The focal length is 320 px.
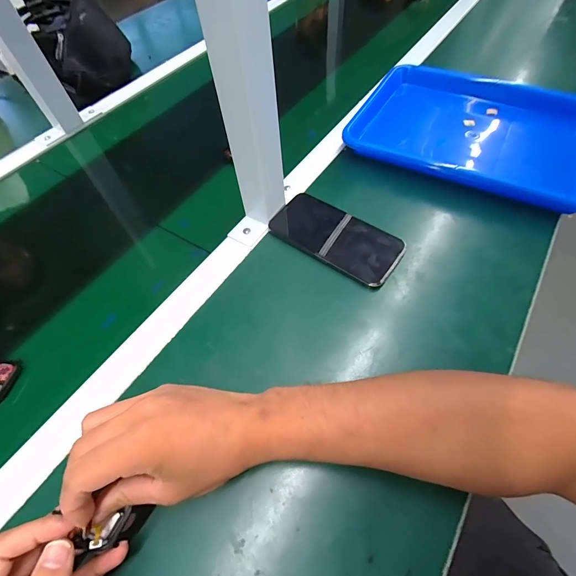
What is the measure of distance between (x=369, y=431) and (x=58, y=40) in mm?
777

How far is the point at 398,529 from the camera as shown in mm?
246

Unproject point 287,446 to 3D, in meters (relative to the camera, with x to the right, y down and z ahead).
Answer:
(-0.001, 0.110, 0.225)

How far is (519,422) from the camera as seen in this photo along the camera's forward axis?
216mm

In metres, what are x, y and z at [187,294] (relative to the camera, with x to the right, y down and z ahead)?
(-0.114, 0.007, 0.366)

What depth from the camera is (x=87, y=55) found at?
1.954 feet

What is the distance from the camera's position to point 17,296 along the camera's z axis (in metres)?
0.840

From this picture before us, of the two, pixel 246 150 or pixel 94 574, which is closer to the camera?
pixel 94 574

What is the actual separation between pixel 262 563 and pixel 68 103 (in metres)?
0.688

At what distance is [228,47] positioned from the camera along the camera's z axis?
25.8 centimetres

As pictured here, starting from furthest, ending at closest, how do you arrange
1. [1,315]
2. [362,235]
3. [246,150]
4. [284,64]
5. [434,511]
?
[284,64], [1,315], [362,235], [246,150], [434,511]

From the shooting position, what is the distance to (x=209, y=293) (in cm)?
36.6

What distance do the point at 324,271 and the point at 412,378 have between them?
160 mm

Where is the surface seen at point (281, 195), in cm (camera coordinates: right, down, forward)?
(-0.9, -11.6, 40.6)

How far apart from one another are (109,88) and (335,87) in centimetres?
92.9

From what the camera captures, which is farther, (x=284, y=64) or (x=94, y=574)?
(x=284, y=64)

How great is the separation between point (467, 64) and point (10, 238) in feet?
4.707

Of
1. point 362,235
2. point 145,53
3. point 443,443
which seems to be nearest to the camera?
point 443,443

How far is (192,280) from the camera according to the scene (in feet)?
1.237

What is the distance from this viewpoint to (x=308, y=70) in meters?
1.510

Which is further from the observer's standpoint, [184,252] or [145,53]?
[145,53]

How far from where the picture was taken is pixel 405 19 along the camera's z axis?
1.394m

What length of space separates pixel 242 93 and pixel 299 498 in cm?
34.3
